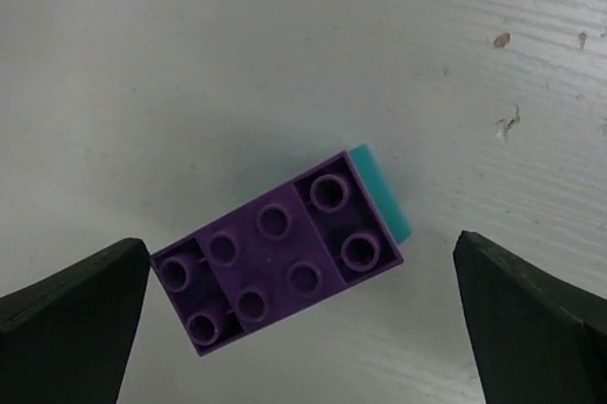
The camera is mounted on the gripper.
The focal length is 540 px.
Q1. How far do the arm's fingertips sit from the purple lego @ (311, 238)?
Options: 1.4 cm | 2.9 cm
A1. 1.4 cm

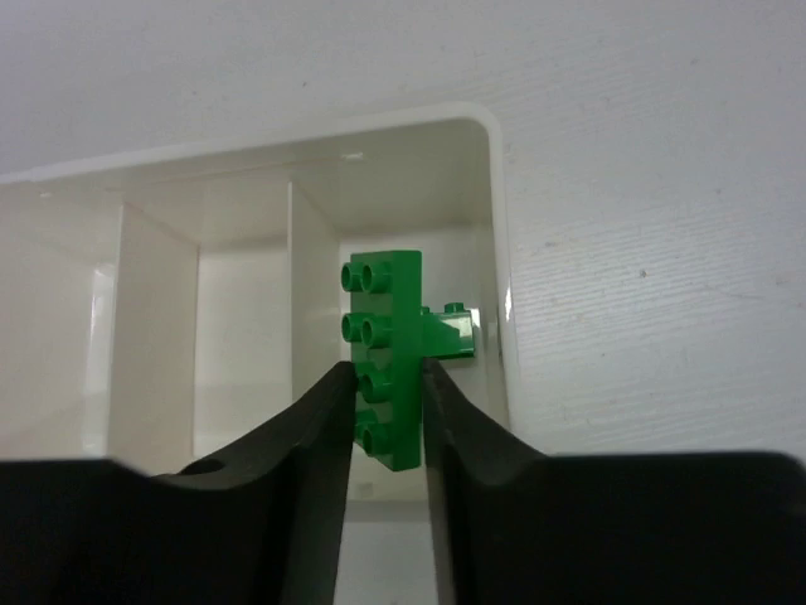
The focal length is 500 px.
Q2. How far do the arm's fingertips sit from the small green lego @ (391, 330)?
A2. 1.7 cm

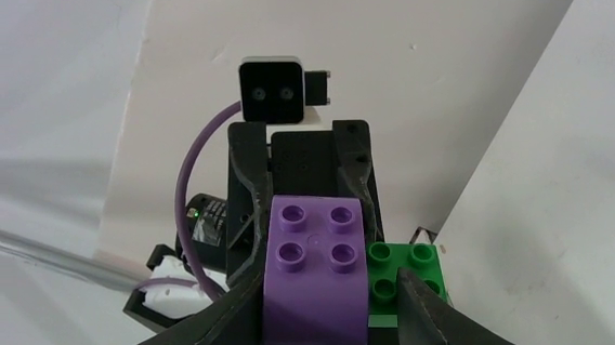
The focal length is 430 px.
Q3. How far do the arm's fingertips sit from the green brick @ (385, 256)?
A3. 2.0 cm

